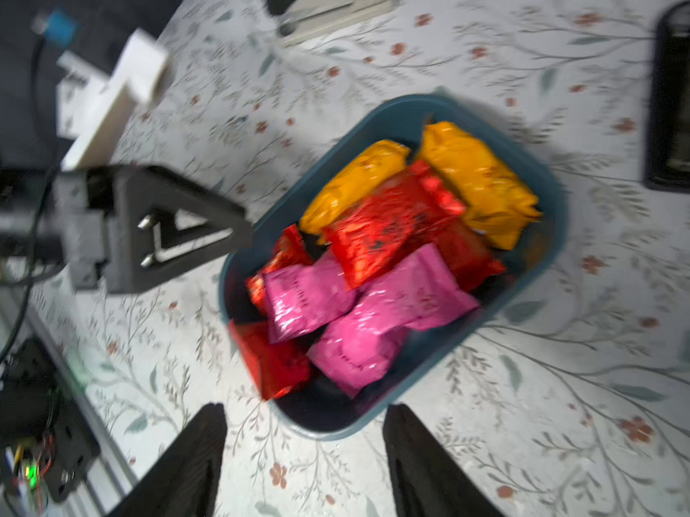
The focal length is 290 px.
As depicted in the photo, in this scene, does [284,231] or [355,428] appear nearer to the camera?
[355,428]

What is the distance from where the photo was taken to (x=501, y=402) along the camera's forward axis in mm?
242

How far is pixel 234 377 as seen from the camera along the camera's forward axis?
0.286 meters

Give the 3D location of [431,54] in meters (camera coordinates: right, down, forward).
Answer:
(0.091, -0.205, 0.323)

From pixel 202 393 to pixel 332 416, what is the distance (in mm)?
156

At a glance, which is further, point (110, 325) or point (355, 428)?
point (110, 325)

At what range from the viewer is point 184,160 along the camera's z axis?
0.364 m

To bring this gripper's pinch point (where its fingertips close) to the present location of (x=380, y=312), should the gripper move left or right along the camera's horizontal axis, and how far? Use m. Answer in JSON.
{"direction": "right", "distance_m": 0.036}

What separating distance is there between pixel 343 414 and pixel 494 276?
156 mm

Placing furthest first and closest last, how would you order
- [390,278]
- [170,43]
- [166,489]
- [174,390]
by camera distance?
[170,43], [174,390], [390,278], [166,489]

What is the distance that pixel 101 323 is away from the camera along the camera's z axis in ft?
1.096

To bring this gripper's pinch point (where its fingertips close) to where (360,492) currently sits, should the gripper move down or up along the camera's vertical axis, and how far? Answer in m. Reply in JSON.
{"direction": "down", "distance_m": 0.130}

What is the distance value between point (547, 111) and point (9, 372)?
68.1cm

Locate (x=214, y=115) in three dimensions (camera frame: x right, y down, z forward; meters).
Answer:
(-0.177, -0.181, 0.370)

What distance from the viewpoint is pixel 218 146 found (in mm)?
357

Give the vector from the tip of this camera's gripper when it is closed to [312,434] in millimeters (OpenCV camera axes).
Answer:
(-11, 61, 100)

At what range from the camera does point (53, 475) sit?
28.8 cm

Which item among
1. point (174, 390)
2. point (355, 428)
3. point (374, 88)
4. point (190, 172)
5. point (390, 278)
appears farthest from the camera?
point (190, 172)

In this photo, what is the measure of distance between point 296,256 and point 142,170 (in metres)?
0.136

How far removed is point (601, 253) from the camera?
25.3 centimetres

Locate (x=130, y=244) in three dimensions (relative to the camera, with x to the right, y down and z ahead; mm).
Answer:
(-118, -7, 145)

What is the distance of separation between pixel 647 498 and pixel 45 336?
619mm

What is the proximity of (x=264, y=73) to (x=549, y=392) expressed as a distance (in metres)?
0.431

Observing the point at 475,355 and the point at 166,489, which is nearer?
the point at 166,489

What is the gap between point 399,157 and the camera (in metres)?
0.246

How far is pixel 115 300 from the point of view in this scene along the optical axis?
1.107 feet

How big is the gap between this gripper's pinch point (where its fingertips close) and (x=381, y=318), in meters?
0.127
